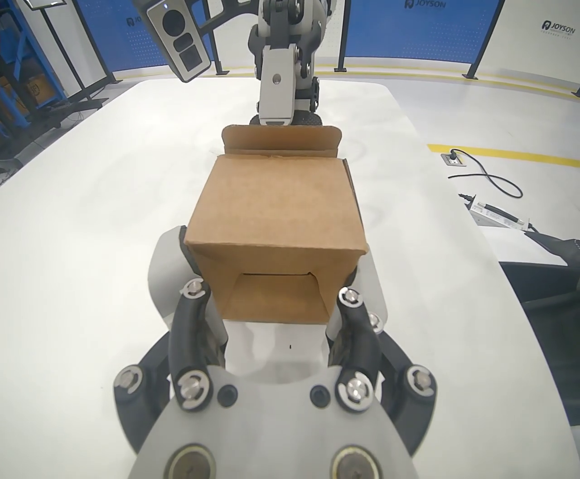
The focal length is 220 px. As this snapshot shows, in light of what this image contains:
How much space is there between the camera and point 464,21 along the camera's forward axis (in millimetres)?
1884

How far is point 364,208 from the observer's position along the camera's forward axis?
22.8 cm

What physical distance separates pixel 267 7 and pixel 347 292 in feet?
0.57

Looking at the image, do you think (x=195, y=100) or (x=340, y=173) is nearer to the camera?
(x=340, y=173)

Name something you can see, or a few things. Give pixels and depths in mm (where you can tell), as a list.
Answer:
- floor socket (452, 161): 1272 mm
- black cable (491, 176)

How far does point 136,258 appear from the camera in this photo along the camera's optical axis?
7.52 inches

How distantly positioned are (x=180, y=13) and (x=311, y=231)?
206 mm

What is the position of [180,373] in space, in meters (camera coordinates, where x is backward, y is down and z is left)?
(-0.060, 0.037, 0.028)

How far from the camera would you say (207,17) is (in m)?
2.12

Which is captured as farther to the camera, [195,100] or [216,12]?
[216,12]

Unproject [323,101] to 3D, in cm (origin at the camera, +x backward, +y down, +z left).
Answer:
(-40.9, -27.3, -8.9)

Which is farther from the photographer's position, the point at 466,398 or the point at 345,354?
the point at 466,398

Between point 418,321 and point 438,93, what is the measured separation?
2762 millimetres

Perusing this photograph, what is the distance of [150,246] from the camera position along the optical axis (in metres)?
0.20

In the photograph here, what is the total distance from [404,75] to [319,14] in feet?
9.99

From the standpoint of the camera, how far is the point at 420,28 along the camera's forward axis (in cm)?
201.0

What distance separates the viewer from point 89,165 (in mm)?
286

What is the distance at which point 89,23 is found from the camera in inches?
86.30
